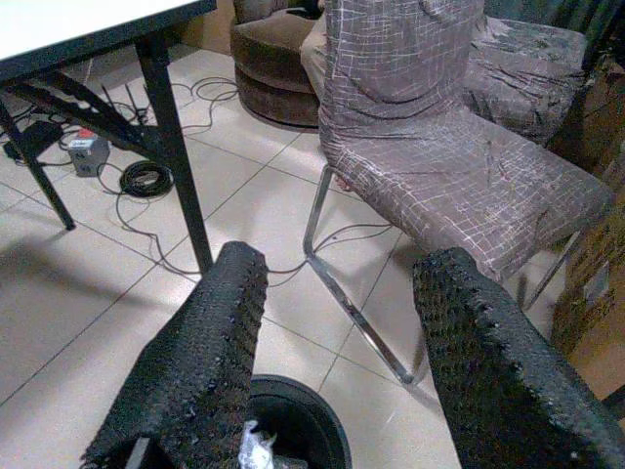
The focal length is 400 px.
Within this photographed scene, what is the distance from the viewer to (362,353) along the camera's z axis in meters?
0.900

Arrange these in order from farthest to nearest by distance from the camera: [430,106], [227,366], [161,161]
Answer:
[430,106] → [161,161] → [227,366]

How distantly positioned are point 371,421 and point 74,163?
1.150m

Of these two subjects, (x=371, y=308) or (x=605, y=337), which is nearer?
(x=605, y=337)

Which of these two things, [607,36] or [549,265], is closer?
[549,265]

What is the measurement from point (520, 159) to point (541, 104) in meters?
0.268

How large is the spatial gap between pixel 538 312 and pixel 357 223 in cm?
52.5

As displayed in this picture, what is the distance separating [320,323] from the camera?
94.7cm

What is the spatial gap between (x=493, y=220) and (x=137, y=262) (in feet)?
2.844

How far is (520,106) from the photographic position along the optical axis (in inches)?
36.26

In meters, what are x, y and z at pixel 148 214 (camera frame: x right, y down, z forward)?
(-0.483, -0.050, 1.174)

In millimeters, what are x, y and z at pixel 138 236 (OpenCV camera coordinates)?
(-486, 16, 1109)

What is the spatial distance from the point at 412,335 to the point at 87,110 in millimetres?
810

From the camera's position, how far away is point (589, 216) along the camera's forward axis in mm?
681

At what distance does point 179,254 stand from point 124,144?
0.492m

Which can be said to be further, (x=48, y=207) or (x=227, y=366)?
(x=48, y=207)

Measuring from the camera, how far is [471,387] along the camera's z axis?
7.2 centimetres

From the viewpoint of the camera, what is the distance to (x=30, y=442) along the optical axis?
747 mm

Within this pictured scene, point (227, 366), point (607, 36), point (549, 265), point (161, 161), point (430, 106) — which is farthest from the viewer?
point (607, 36)

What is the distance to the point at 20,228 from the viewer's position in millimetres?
1115

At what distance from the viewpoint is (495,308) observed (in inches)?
2.85

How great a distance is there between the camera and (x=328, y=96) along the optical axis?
741 millimetres

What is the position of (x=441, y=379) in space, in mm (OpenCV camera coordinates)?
(28, 33, 87)
